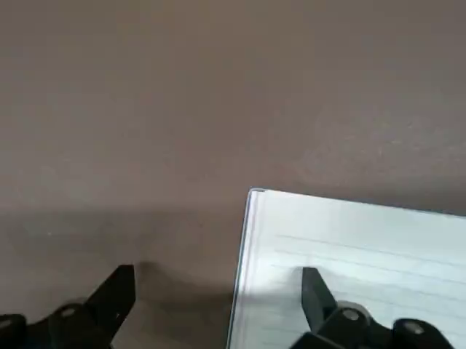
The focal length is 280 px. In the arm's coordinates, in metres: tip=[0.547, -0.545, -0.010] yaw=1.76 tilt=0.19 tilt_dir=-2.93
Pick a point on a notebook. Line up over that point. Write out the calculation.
Notebook: at (394, 261)
Going straight down, the gripper lands at: (219, 269)
Error right in the image ≈ 0.088 m
Error up in the image ≈ 0.008 m
Image right, in the arm's axes = (cos(yaw), sin(yaw)) = (cos(1.76), sin(1.76)) = (-0.188, 0.982)
Image up, in the arm's axes = (-sin(yaw), cos(yaw)) = (-0.982, -0.188)
Move = error right × image right + error up × image up = 0.088 × (-0.188, 0.982) + 0.008 × (-0.982, -0.188) = (-0.024, 0.085) m
New position = tip + move = (0.547, -0.545) + (-0.024, 0.085) = (0.523, -0.460) m
Length of the move = √((-0.024)² + 0.085²) = 0.088 m
Lined up to begin with (within 0.02 m)? 0.088 ≥ 0.02, so no
